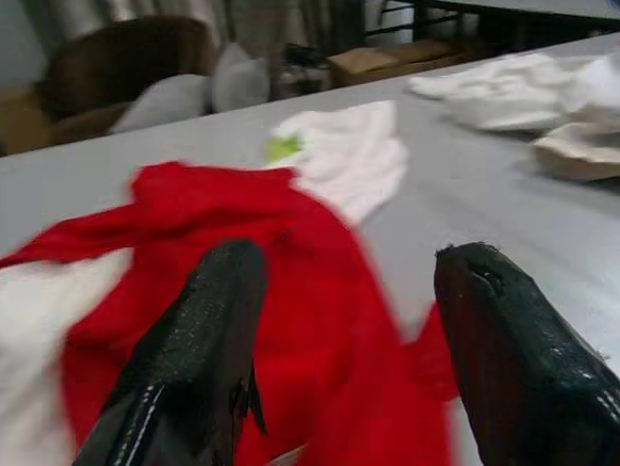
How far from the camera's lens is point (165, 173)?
29.0 centimetres

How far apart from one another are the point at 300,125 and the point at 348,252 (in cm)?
30.1

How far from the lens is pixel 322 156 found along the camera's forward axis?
1.518ft

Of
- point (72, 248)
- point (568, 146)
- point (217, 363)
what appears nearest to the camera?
point (217, 363)

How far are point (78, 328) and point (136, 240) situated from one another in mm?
68

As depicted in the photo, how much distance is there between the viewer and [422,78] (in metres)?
0.629

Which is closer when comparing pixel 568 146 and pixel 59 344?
pixel 59 344

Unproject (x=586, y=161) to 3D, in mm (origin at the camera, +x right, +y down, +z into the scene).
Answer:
(234, -60, 361)

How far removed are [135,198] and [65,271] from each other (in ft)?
0.206

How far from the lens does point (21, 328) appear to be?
9.12 inches

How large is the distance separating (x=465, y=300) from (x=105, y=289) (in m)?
0.220

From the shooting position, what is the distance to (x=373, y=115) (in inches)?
21.27

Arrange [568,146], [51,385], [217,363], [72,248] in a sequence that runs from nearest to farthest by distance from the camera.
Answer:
[217,363] → [51,385] → [72,248] → [568,146]

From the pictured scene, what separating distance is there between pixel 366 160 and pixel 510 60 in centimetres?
35.4

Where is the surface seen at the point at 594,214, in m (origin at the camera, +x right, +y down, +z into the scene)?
(0.225, -0.014, 0.338)

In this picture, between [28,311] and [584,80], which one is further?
[584,80]

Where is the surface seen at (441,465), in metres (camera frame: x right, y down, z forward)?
(0.056, 0.099, 0.183)

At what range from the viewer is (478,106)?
486 mm

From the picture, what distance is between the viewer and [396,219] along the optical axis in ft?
1.204

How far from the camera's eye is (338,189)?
1.302 feet

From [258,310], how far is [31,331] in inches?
7.84

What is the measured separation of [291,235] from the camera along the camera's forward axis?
0.867 ft
